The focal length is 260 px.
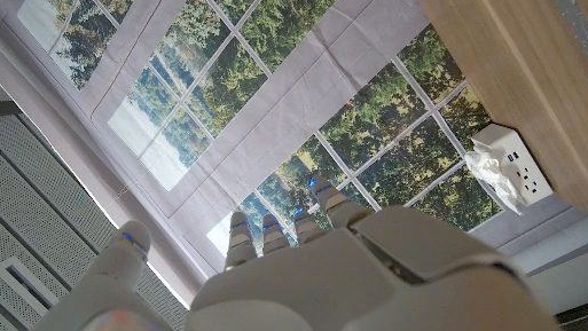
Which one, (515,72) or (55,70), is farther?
(55,70)

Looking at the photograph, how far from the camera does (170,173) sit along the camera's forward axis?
64.2 cm

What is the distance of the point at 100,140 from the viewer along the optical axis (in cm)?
65.0

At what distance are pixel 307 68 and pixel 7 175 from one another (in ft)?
4.865

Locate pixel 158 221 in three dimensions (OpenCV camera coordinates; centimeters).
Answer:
(-38.2, 14.5, 67.7)

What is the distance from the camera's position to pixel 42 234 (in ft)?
3.422

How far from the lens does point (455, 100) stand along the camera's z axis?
542 millimetres

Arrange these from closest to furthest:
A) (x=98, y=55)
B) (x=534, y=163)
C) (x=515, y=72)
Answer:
(x=515, y=72) → (x=534, y=163) → (x=98, y=55)

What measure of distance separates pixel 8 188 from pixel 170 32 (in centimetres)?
119.2

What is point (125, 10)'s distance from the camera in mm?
572

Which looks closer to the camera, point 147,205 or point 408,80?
point 408,80

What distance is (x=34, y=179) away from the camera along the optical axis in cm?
115.4

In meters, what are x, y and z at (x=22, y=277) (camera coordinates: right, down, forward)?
(-1.094, 0.414, 0.898)

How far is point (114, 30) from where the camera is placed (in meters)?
0.586

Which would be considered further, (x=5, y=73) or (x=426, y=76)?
(x=5, y=73)

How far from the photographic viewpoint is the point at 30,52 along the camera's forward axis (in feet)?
2.054

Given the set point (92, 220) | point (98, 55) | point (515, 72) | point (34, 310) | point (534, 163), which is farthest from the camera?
point (92, 220)

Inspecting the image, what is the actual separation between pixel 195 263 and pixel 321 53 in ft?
1.937

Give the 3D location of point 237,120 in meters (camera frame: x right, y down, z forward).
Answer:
(-0.133, -0.093, 0.591)

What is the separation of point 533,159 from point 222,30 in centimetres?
62.2

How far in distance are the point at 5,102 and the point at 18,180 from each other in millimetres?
495

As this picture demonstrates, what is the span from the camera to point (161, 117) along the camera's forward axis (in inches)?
24.19

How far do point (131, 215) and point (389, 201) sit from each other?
66.4 cm
